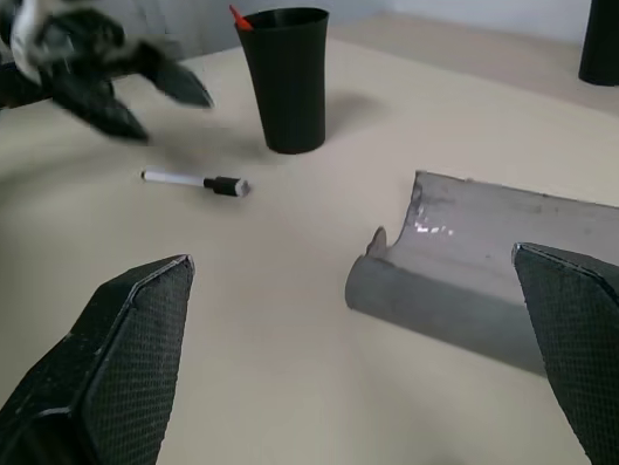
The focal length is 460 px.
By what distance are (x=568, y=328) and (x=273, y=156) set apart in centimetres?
37.9

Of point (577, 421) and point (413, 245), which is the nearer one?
point (577, 421)

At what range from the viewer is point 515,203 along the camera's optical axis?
297 mm

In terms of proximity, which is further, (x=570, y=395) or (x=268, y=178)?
(x=268, y=178)

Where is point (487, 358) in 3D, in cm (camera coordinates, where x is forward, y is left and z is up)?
(23.7, -9.2, -6.5)

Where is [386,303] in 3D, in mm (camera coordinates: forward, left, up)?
(257, -43, -40)

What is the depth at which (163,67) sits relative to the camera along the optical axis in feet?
1.175

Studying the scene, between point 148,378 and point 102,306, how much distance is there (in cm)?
1.4

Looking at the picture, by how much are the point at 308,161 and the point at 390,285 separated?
0.205m

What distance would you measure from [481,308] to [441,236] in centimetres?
9.6

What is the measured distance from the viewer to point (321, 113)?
0.433 m

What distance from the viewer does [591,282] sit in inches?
2.90

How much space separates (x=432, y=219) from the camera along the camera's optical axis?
321mm

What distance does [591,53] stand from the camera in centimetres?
51.2

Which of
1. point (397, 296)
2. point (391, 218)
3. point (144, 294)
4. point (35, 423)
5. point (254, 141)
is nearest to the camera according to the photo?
point (35, 423)

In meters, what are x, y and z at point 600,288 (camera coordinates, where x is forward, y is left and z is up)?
(0.072, -0.046, -0.009)

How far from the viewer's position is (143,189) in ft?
1.358

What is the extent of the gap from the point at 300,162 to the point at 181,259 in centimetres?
34.1

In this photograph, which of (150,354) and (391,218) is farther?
(391,218)

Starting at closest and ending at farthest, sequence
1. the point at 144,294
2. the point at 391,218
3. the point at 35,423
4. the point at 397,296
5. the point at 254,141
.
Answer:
the point at 35,423, the point at 144,294, the point at 397,296, the point at 391,218, the point at 254,141

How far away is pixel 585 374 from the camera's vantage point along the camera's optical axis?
2.93 inches

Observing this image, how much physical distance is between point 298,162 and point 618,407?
1.230 feet

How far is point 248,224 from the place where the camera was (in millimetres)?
354
